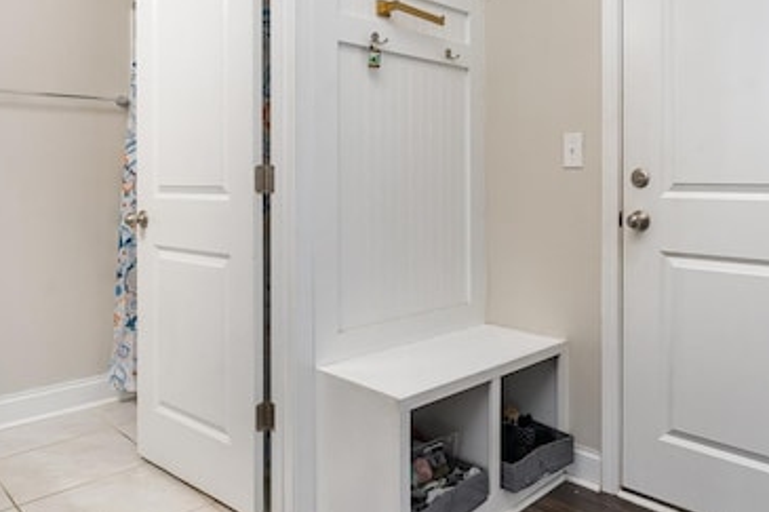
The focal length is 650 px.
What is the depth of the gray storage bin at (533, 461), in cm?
208.1
